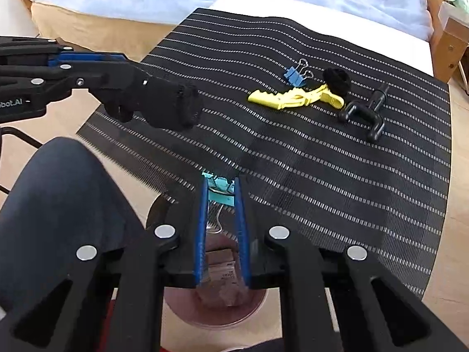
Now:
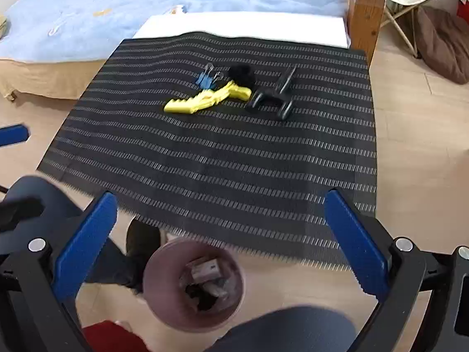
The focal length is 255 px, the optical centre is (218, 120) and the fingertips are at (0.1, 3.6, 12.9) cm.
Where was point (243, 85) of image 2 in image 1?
[335, 92]
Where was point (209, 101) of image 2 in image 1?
[299, 101]
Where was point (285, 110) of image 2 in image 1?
[378, 131]
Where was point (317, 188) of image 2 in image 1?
[394, 223]
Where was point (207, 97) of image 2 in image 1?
[299, 96]
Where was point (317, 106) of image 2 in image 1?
[404, 133]
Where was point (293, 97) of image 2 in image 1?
[383, 118]
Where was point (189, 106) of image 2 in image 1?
[278, 101]
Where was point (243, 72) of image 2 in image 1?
[340, 78]
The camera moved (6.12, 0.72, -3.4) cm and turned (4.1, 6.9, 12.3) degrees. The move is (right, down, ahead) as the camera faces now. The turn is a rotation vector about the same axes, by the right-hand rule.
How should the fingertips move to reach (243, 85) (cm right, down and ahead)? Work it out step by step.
Match in image 1: (335, 92)
Lens distortion: too large to triangulate
Depth ≈ 30.8 cm
Right of the camera = (x - centre x) * depth / focal length = (243 - 218) * 30.8 / 255 = 3.0 cm
Down from the camera = (y - centre y) * depth / focal length = (85 - 120) * 30.8 / 255 = -4.2 cm
From the fingertips = (right, down, depth) - fingertips = (3.0, -4.2, 30.8) - (0.1, 3.6, 12.9) = (2.9, -7.8, 17.9) cm
Between the fingers? no
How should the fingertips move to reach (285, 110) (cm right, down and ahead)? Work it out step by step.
Match in image 1: (378, 131)
Lens distortion: too large to triangulate
Depth ≈ 27.5 cm
Right of the camera ≈ 7.4 cm
Down from the camera ≈ -1.2 cm
From the fingertips = (right, down, depth) - fingertips = (7.4, -1.2, 27.5) - (0.1, 3.6, 12.9) = (7.3, -4.8, 14.6) cm
Between the fingers? no
